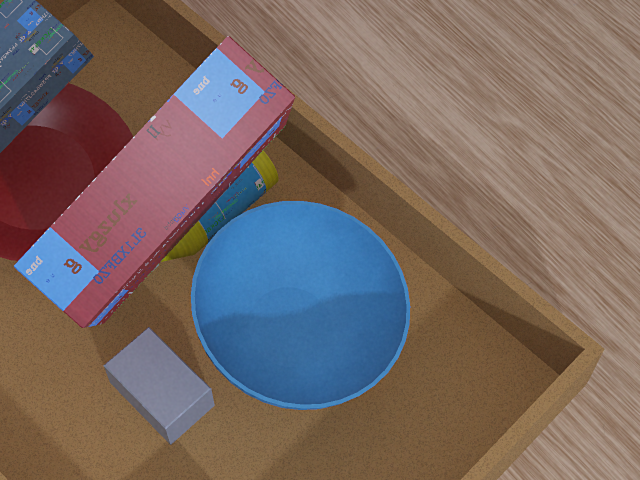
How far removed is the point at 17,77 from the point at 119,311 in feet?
0.693

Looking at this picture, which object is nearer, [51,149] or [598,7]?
[51,149]

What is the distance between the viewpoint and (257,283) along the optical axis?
105.4cm

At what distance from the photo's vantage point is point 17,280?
3.642 ft

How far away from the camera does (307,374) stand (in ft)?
3.380

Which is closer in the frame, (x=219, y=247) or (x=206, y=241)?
(x=219, y=247)

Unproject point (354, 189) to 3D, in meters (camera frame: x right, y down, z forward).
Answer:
(0.030, -0.044, 1.127)

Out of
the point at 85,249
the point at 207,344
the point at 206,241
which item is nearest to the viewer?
the point at 85,249

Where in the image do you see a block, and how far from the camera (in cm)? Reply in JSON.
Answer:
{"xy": [159, 385], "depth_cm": 102.4}

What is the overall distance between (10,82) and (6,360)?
0.229 meters

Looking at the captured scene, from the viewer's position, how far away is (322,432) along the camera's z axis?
1048mm

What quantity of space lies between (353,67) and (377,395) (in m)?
0.328

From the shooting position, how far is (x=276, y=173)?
1118mm

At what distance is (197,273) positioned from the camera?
38.93 inches

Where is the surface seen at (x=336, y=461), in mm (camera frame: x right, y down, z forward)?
(13, 177, 1037)

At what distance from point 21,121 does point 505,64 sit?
1.478 ft

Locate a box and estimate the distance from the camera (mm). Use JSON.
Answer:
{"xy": [158, 186], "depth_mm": 919}

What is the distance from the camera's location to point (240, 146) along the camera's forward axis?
92.4cm

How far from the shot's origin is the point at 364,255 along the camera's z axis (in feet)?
3.429
